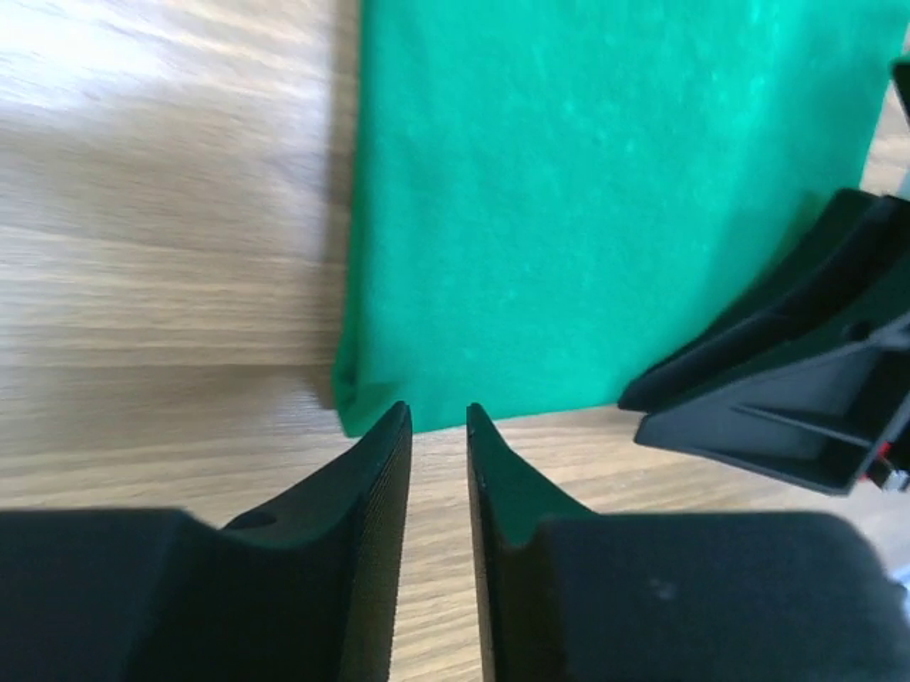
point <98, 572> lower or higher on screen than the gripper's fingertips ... lower
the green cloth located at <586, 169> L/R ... right
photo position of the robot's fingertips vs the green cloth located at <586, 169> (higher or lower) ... lower
